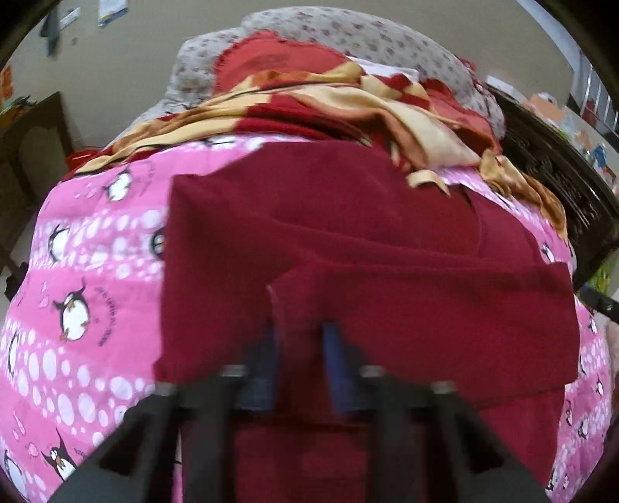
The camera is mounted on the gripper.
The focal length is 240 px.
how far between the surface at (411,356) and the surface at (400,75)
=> approx 446 millimeters
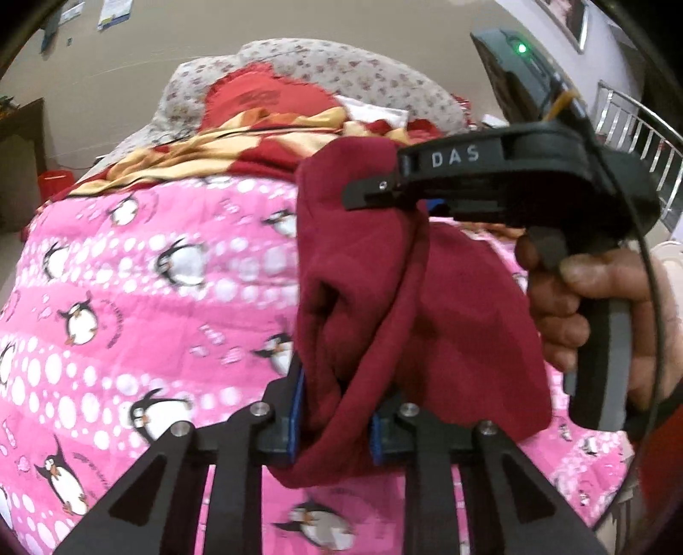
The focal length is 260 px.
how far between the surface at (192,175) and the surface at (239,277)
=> approx 153 millimeters
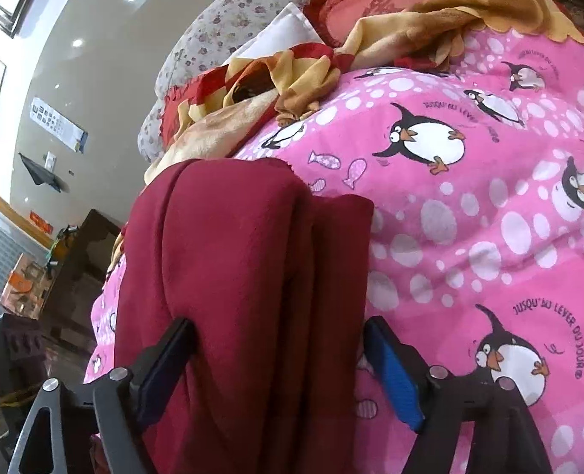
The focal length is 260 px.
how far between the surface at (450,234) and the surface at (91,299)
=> approx 2746 millimeters
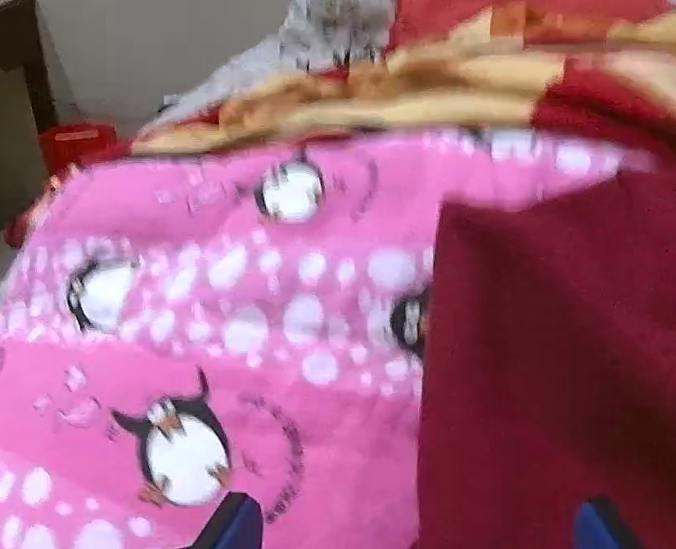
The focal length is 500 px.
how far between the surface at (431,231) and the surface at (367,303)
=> approx 42 millimeters
